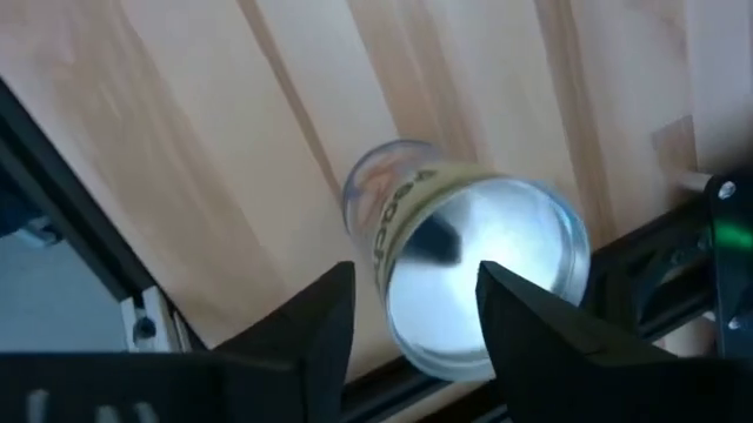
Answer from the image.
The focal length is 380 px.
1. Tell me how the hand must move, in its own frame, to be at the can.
Right: 0.012 meters, up: 0.020 meters and back: 0.002 meters.
